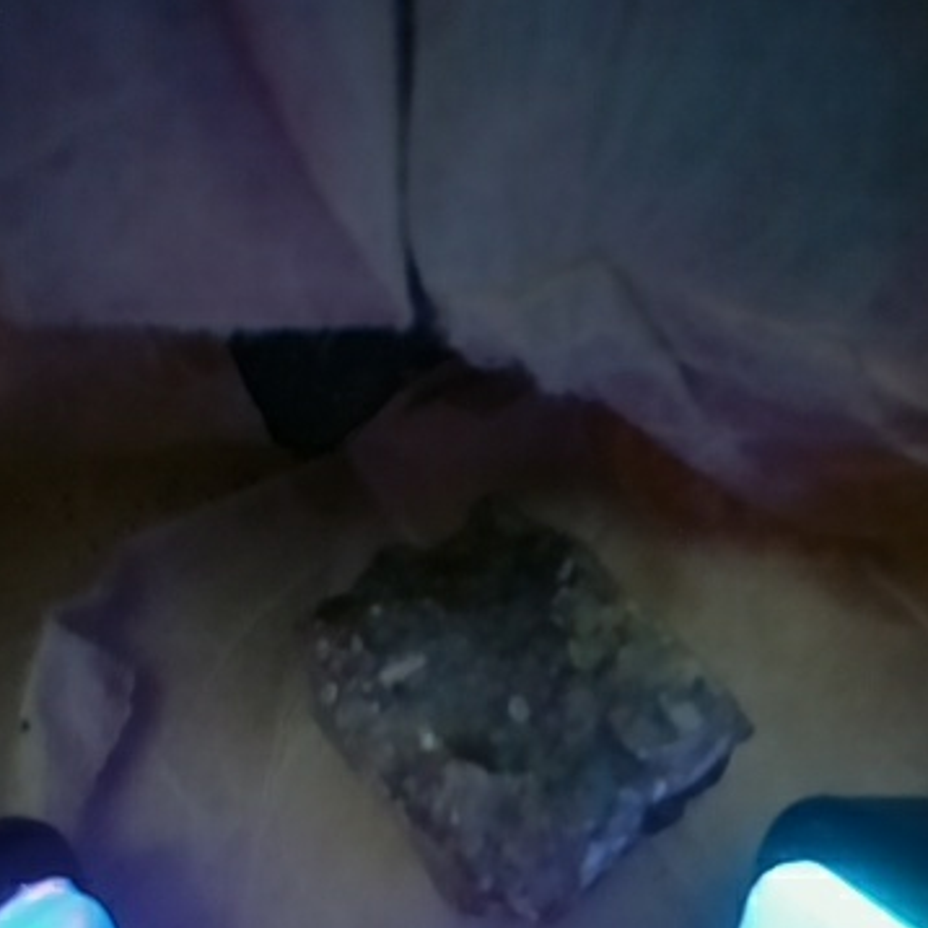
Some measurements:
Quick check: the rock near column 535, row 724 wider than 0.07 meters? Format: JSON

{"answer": false}

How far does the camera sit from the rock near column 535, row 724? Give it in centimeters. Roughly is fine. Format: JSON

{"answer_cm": 6}

